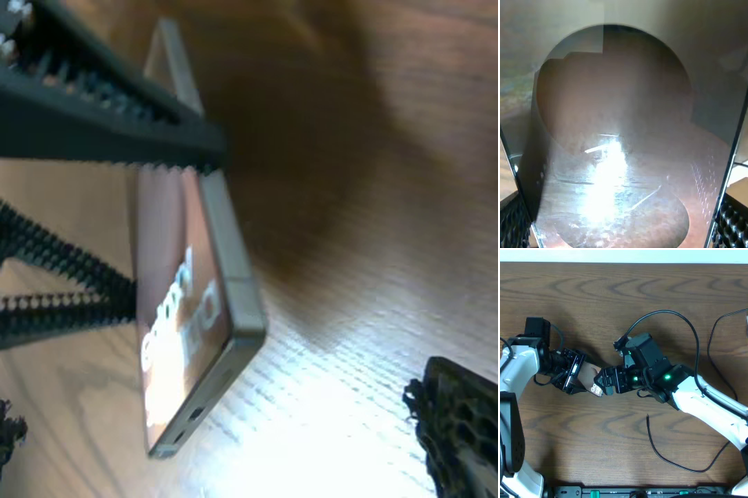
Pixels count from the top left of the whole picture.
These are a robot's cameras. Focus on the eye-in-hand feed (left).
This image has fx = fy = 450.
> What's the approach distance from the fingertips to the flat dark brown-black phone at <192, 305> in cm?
2.7cm
